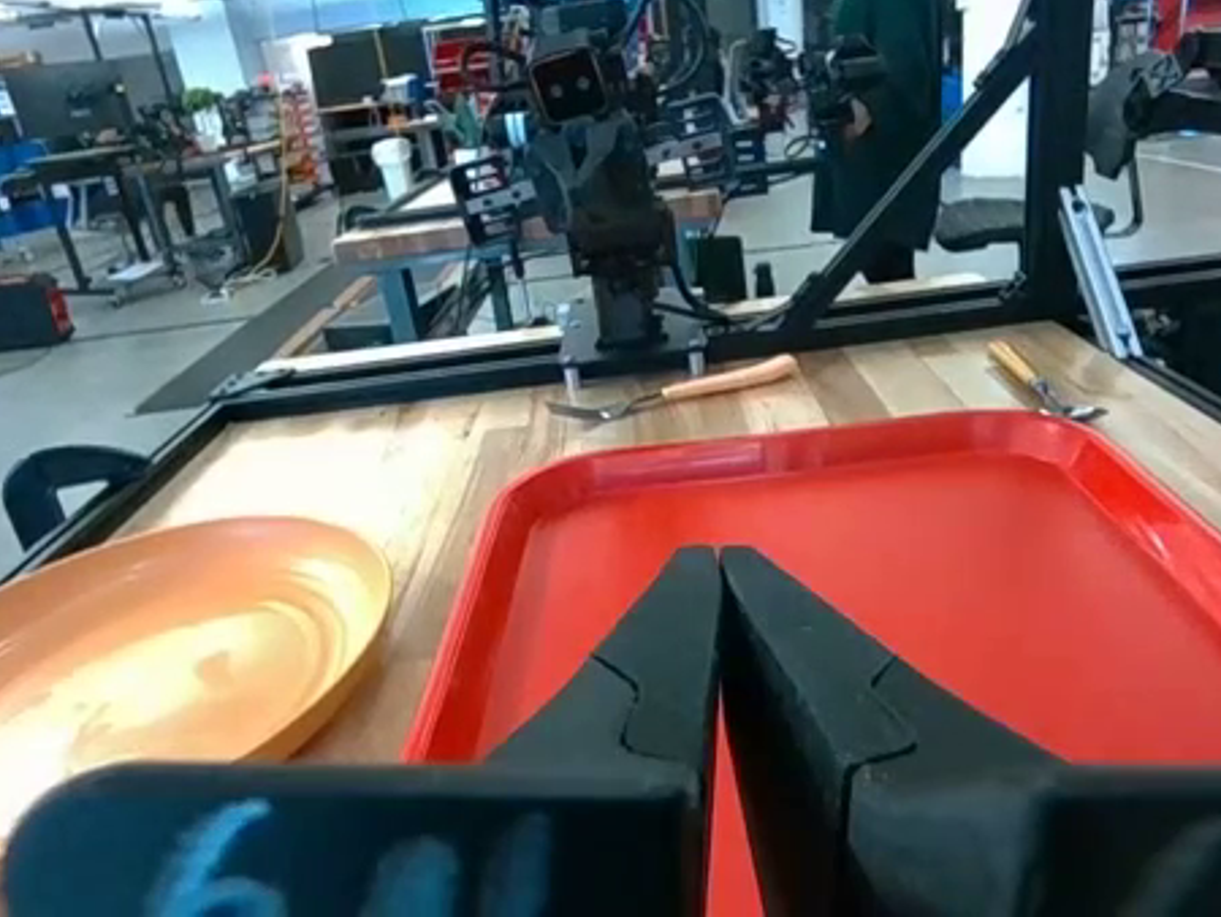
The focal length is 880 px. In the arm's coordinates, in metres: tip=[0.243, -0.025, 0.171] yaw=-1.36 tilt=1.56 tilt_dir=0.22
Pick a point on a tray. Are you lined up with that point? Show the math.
Tray: at (972, 524)
Going straight down, the gripper lands: below the picture
Error right in the picture ≈ 0.140 m
Error up in the picture ≈ 0.326 m
Picture right, in the arm's axes = (cos(yaw), sin(yaw)) = (cos(-1.36), sin(-1.36)) = (0.209, -0.978)
Picture up, in the arm's axes = (-sin(yaw), cos(yaw)) = (0.978, 0.209)
Move = error right × picture right + error up × picture up = 0.140 × (0.209, -0.978) + 0.326 × (0.978, 0.209) = (0.348, -0.069) m
Target = tip + move = (0.243, -0.025) + (0.348, -0.069) = (0.591, -0.094) m
Length of the move = √(0.348² + (-0.069)²) = 0.355 m
Lined up (within 0.02 m)? 0.355 ≥ 0.02, so no
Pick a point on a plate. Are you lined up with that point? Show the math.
Plate: at (169, 649)
Going straight down, the gripper lands: below the picture
Error right in the picture ≈ -0.288 m
Error up in the picture ≈ 0.293 m
Picture right, in the arm's axes = (cos(yaw), sin(yaw)) = (cos(-1.36), sin(-1.36)) = (0.209, -0.978)
Picture up, in the arm's axes = (-sin(yaw), cos(yaw)) = (0.978, 0.209)
Move = error right × picture right + error up × picture up = -0.288 × (0.209, -0.978) + 0.293 × (0.978, 0.209) = (0.226, 0.343) m
Target = tip + move = (0.243, -0.025) + (0.226, 0.343) = (0.469, 0.318) m
Length of the move = √(0.226² + 0.343²) = 0.411 m
Lined up (within 0.02 m)? 0.411 ≥ 0.02, so no
